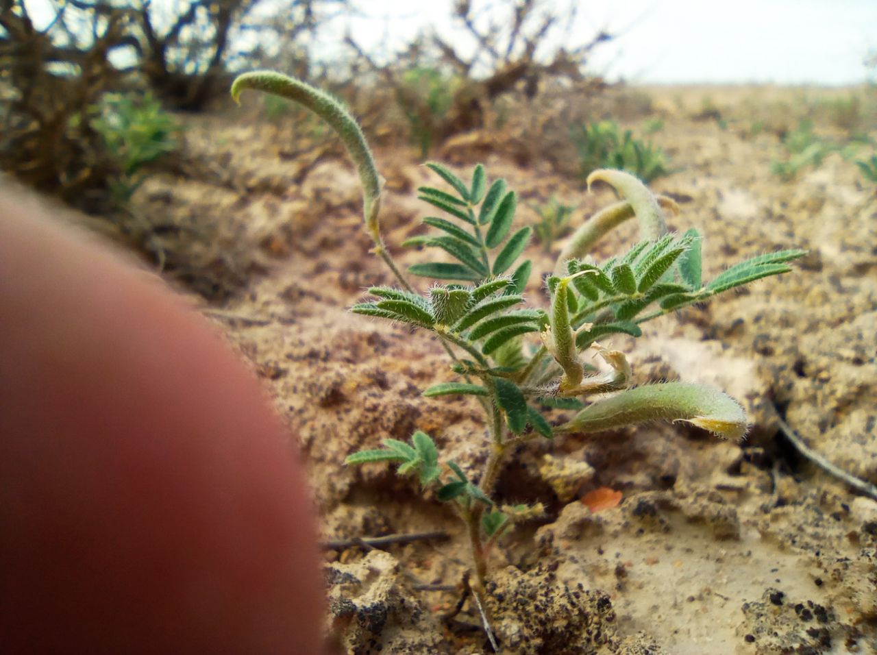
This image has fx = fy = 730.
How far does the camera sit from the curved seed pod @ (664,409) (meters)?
0.075m.
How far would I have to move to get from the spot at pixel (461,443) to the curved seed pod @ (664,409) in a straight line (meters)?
0.041m.
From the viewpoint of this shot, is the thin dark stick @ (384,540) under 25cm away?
Yes.
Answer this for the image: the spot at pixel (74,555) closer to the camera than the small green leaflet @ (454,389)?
Yes.
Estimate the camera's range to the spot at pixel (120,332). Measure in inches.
1.9in.
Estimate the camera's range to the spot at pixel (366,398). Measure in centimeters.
11.3cm.
